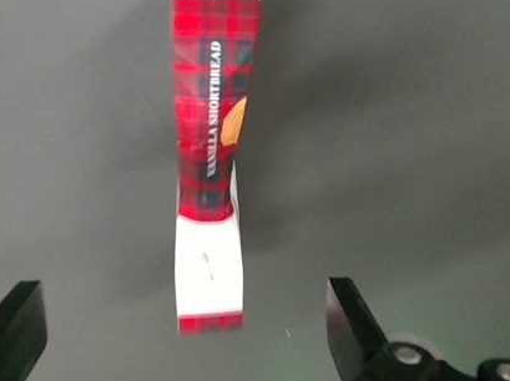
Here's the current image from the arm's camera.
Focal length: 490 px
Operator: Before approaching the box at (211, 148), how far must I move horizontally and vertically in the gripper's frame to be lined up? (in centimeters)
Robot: Go 1 cm right and 3 cm up.
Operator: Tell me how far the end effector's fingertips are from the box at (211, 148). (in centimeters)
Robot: I estimate 9 cm.
